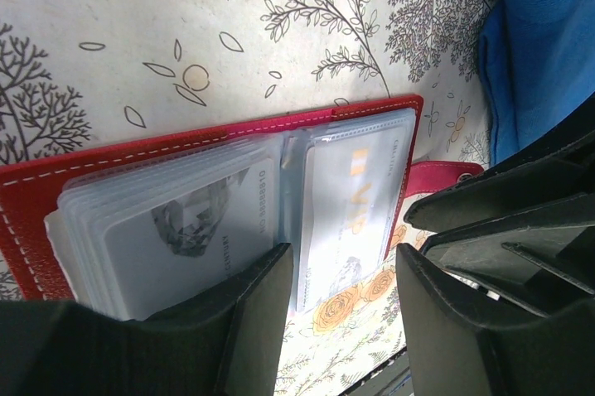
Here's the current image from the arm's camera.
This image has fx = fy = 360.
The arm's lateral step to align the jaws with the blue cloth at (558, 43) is 112 mm right.
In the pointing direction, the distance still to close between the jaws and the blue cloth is 102 mm.
